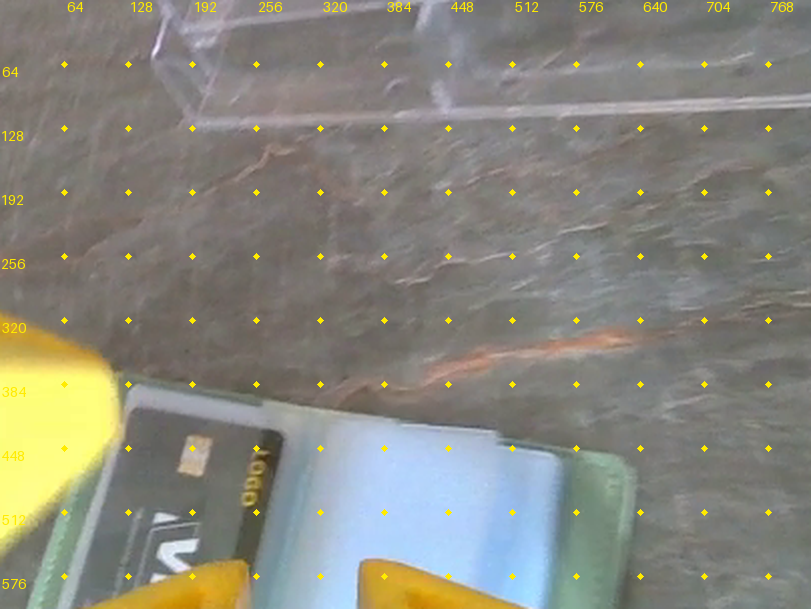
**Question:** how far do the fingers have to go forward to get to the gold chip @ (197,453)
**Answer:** 11.6 cm

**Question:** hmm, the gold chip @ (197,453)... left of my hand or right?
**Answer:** left

